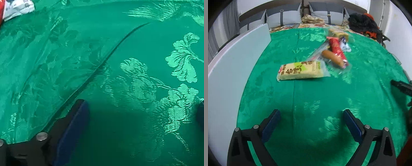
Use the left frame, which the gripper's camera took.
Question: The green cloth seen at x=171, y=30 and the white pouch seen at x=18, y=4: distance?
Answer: 22.1 cm

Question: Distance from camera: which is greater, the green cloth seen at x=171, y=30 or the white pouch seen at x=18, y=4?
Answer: the white pouch

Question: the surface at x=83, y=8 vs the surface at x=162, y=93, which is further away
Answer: the surface at x=83, y=8

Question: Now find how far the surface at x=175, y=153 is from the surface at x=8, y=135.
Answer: 13.8 cm

